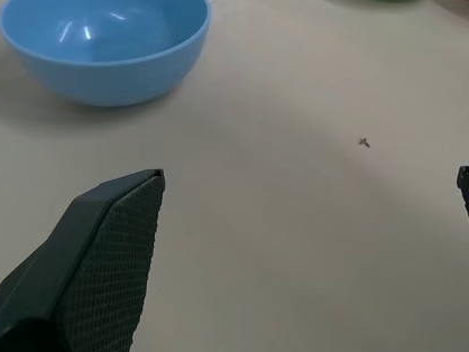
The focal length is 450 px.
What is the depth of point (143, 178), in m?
0.09
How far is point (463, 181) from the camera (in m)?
0.10
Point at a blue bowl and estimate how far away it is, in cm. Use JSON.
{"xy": [110, 36], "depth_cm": 34.8}
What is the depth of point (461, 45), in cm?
41.2
